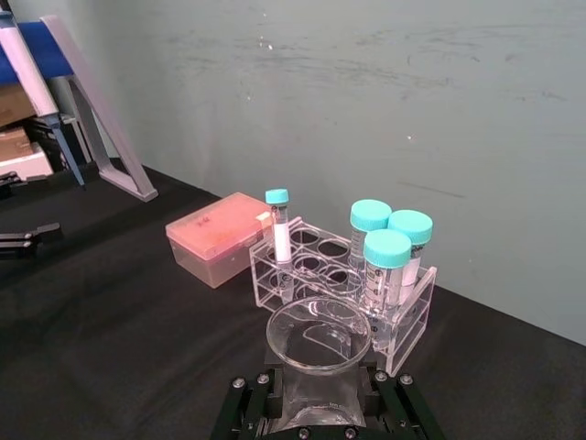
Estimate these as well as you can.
**Question:** Can you tell how far the spot at pixel <323, 215> is from the camera (cm)? A rough figure will do.
**Answer:** 87

**Question:** Roughly how far is the spot at pixel <310, 83> from the spot at pixel <27, 358> in the actual scene (cm)? A rough figure will do.
**Answer:** 63

**Question:** Distance of the spot at pixel <310, 83> from the lens (cm)? A rough figure will do.
**Answer:** 72

**Question:** From where this photo was taken, how far away is the spot at pixel <513, 324> (cm)? A rough figure will do.
**Answer:** 34

